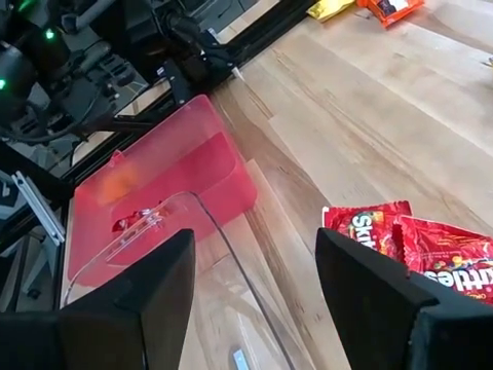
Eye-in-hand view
Lateral offset direction of the red foil packet at pixel (475,265) relative to the TCP: left or right?
Answer:
right
In order to align with the red candy packet at pixel (365,222), should the arm translate left or right?
Answer:
right
I'd like to know the vertical offset, gripper frame, from my fingers' line to the red foil packet at pixel (475,265). I need it in m.
Answer:
0.077 m down
0.22 m forward along the gripper axis — would that still leave it short of the red foil packet at pixel (475,265)? Return a boolean.
Answer:
false
